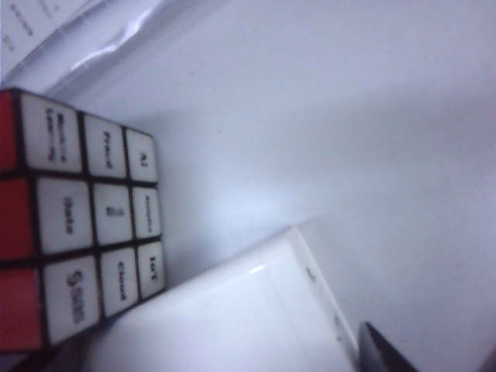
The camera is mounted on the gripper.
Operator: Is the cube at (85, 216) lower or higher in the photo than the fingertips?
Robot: higher
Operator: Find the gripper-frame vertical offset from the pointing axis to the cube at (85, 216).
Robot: up 2.8 centimetres
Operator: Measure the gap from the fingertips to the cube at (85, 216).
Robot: around 4.6 centimetres
